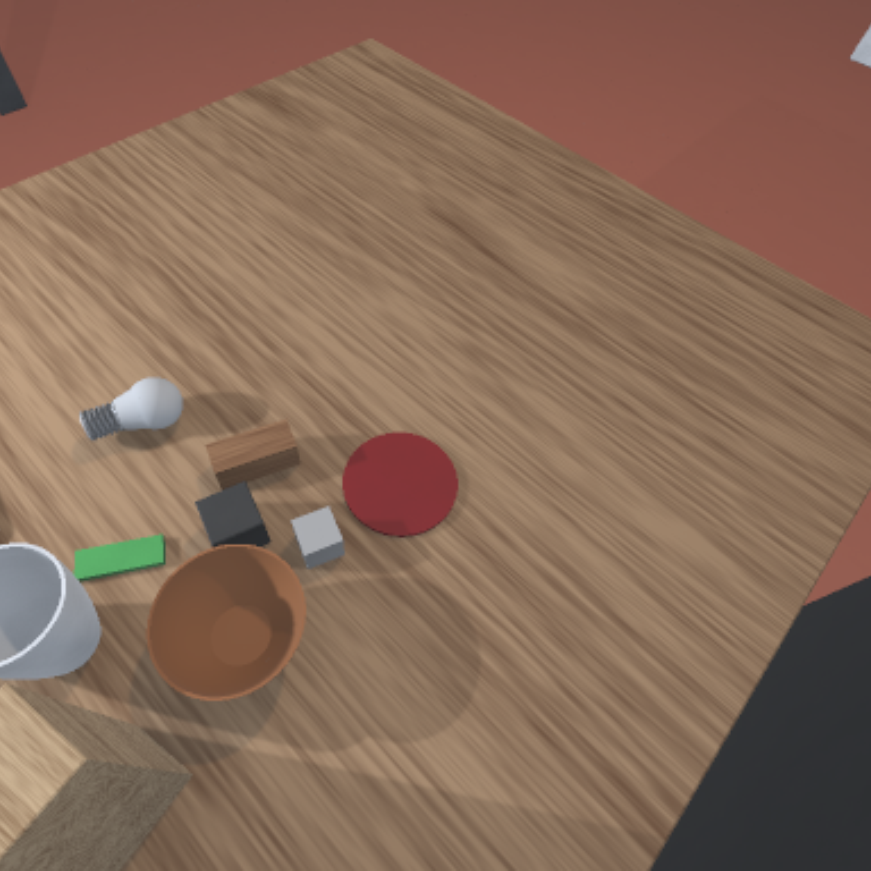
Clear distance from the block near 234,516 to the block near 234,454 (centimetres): 1.9cm
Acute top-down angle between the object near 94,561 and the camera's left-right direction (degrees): 15 deg
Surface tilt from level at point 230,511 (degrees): 0 deg
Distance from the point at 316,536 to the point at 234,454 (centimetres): 9.3cm
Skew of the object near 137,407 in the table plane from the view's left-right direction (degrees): 29 deg
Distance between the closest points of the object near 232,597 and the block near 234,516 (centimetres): 1.0cm
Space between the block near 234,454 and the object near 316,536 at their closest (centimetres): 5.8cm
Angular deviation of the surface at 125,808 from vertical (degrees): 0 deg
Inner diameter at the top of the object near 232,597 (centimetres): 9.2cm
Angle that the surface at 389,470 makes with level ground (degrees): 0 deg
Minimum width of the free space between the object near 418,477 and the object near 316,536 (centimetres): 1.7cm
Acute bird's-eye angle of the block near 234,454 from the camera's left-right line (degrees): 26 deg
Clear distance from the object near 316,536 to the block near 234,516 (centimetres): 1.8cm
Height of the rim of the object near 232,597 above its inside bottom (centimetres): 4.6cm
